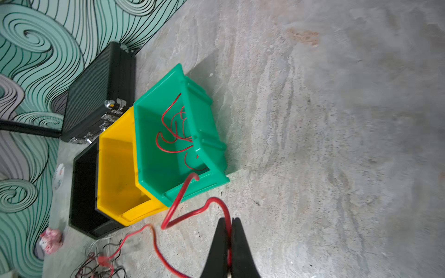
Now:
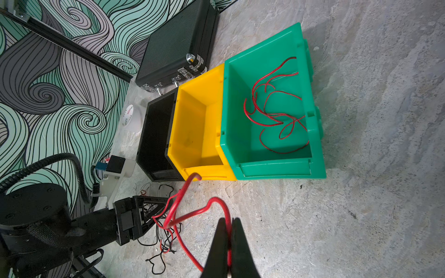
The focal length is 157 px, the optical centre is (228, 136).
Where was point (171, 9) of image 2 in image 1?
[85, 58]
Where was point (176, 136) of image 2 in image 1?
[105, 185]
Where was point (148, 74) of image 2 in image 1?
[73, 127]
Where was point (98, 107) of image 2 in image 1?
[22, 178]
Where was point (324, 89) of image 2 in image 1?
[222, 107]
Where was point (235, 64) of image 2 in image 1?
[143, 105]
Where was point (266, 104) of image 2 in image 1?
[185, 129]
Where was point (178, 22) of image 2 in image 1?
[94, 70]
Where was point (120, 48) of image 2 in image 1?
[37, 107]
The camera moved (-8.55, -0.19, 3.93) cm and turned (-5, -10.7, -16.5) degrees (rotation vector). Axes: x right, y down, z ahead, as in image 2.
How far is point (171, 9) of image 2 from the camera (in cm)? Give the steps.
Same point in image 1: (85, 58)
Lens distortion: small, but non-square pixels can throw off triangulation
Estimated depth ≈ 51.2 cm
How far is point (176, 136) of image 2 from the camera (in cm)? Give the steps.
Same point in image 1: (105, 185)
Lens distortion: small
With the camera's turn undone = (105, 185) rotated by (5, 10.7, 16.5) degrees = (142, 138)
Parallax in x = 142 - 176 = -34 px
Pixels from centre = 142 - 228 = -86 px
Depth = (focal length · move right - pixels from centre · move ahead) / parallax = (157 · (-8.55) - (-86) · 3.93) / (-34) = (-1342.35 - (-337.98)) / (-34) = -1004.37 / (-34) = 29.5 cm
